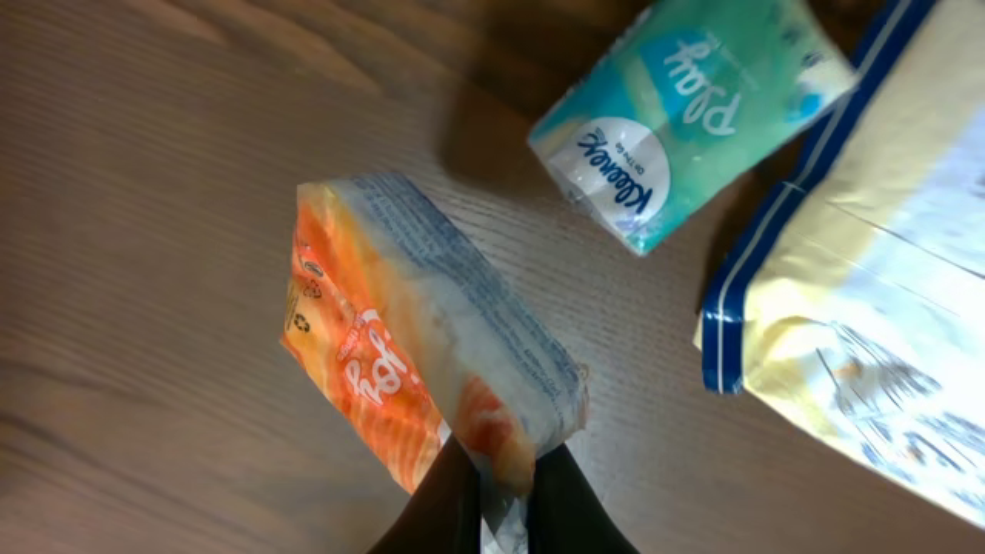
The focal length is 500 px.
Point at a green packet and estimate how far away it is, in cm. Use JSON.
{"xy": [724, 71], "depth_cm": 13.0}
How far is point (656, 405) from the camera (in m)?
0.20
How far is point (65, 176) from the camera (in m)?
0.21
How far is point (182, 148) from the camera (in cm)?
19.9
